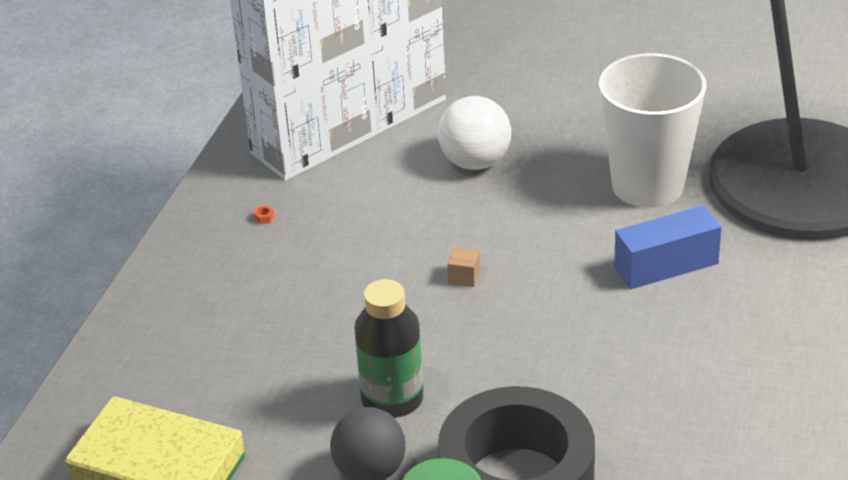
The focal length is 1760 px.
Is the nut seen at [264, 214] more distant from the camera than 2.7 ft?
yes
Please compare the ball seen at [367, 444] and the cup seen at [650, 137] and say which is nearer to the camera.
The ball is closer.
does the camera sit more than 3 ft from the block seen at [667, 247]
yes
At what distance from the camera does the surface at [302, 63] appear?
5.1 ft.
i need the depth for the surface at [332, 37]
The camera is 5.1 ft from the surface at [332, 37].
Report the depth value at the surface at [22, 440].
4.5 ft.
